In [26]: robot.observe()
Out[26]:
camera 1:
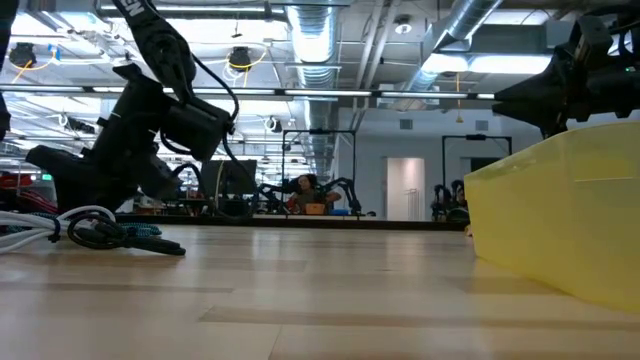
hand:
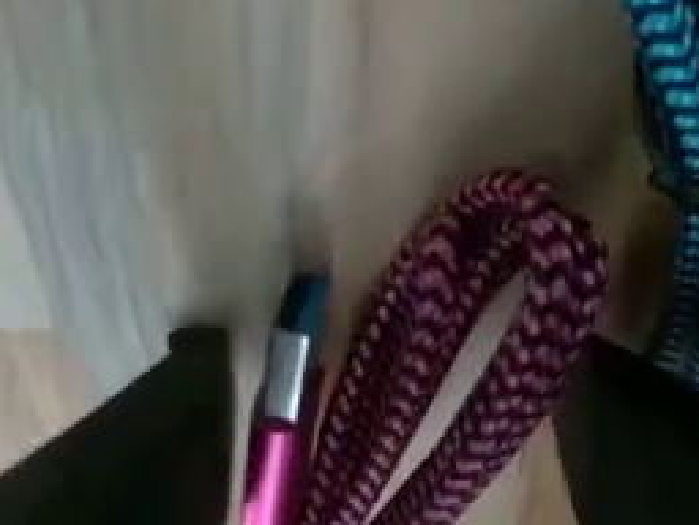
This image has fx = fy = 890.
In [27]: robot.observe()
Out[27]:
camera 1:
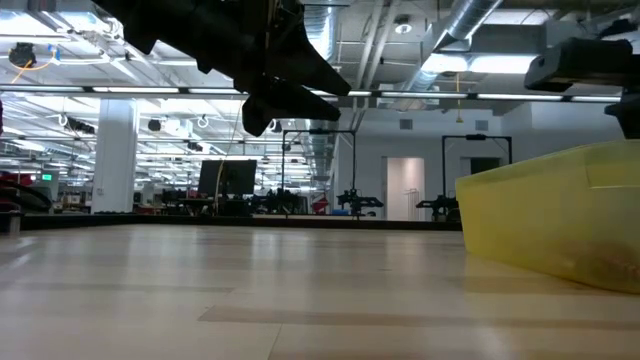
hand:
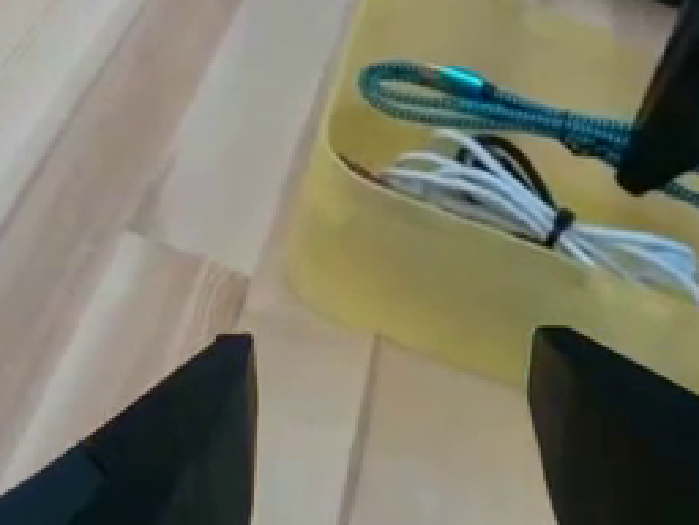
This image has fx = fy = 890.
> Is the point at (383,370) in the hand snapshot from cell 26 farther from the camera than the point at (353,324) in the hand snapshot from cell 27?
no
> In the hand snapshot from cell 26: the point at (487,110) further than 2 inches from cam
yes
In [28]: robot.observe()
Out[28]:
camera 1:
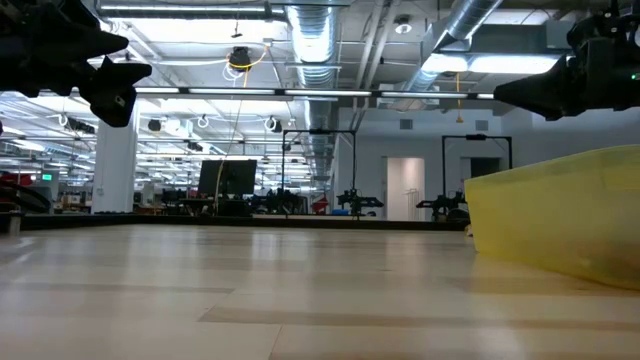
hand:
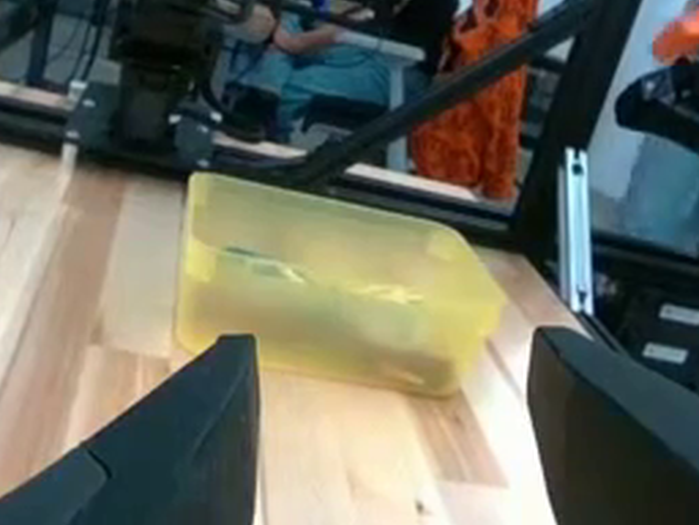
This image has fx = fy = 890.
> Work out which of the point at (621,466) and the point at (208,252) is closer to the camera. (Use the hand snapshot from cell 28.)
point at (621,466)
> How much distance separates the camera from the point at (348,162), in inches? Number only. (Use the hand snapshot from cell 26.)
3.4
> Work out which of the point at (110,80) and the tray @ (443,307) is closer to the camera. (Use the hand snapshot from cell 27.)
tray @ (443,307)
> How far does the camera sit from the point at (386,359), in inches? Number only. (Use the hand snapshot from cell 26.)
3.8
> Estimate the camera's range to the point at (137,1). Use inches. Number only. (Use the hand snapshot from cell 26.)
2.9
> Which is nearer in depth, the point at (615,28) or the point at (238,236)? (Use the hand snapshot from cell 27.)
point at (238,236)
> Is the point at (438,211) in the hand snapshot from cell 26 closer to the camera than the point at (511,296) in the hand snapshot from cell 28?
yes
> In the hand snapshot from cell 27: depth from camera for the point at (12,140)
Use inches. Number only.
11.4
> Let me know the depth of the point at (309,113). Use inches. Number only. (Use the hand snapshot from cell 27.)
13.8
